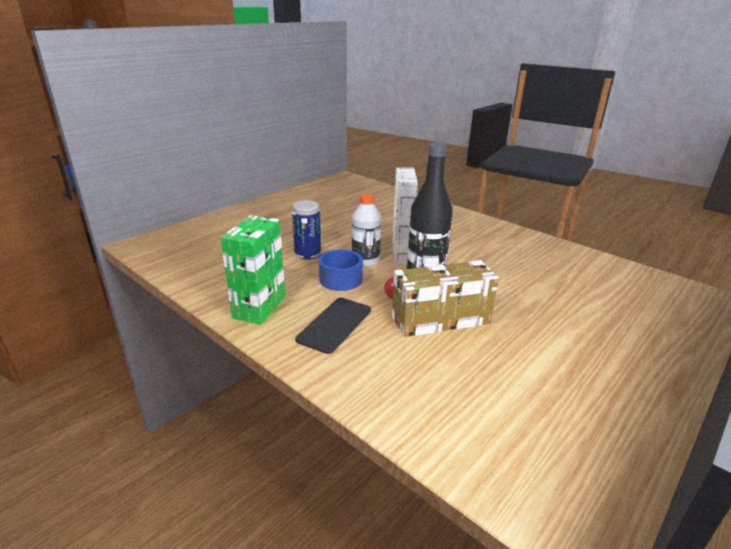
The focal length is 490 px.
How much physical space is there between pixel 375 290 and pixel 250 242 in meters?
0.295

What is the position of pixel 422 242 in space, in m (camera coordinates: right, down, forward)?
(0.104, -0.057, 0.887)

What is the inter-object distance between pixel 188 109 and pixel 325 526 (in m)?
1.064

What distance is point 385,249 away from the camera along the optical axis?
1.152m

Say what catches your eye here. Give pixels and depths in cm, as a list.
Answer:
- box [443,297]: 83.8 cm
- bottle [366,231]: 103.8 cm

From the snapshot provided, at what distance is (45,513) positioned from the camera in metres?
1.205

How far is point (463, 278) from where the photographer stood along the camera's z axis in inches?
33.22

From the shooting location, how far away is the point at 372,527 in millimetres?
1191

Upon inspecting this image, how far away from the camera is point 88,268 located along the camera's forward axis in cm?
166.8

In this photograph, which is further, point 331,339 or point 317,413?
point 331,339

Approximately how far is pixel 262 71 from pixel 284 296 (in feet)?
2.217

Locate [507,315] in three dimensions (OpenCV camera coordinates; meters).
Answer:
(0.269, 0.077, 0.924)

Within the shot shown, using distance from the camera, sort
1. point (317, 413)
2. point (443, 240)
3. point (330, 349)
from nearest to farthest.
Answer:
point (317, 413), point (330, 349), point (443, 240)

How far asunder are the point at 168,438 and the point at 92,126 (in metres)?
0.874

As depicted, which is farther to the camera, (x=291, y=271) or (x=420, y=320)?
(x=291, y=271)

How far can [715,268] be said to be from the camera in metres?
2.378

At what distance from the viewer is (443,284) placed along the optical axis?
0.826m

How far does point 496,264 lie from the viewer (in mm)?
1096
